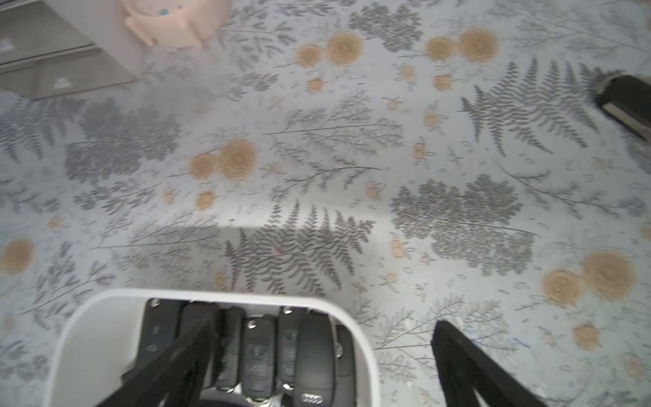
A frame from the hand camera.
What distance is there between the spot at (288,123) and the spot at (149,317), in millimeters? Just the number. 221
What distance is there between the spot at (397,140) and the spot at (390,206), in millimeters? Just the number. 66
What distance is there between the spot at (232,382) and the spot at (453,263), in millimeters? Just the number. 227
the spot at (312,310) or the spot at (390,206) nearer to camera spot at (312,310)
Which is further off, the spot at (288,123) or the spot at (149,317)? spot at (288,123)
